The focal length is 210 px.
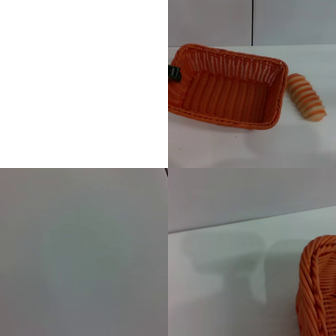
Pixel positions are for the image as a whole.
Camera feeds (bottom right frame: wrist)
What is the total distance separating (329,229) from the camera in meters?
0.420

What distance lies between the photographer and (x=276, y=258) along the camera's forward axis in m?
0.384

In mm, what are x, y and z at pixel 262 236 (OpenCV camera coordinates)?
(20, -30, 400)

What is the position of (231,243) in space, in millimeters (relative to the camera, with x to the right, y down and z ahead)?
(-38, -16, 388)

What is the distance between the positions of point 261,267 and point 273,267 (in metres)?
0.023

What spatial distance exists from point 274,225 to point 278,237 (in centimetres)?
2.8

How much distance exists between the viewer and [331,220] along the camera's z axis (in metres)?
0.430

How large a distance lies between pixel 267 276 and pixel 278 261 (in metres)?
0.036

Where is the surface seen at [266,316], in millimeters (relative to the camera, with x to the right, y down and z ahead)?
(23, 103, 338)

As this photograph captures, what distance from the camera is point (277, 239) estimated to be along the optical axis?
1.313ft

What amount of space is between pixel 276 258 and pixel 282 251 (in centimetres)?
1.8

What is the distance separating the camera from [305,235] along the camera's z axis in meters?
0.409

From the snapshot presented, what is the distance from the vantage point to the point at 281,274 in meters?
0.371

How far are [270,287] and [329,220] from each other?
18.9cm

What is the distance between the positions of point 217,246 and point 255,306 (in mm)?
125

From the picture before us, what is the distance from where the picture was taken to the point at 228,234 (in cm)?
39.5

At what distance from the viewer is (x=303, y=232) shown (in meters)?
0.412

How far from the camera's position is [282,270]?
0.375 m
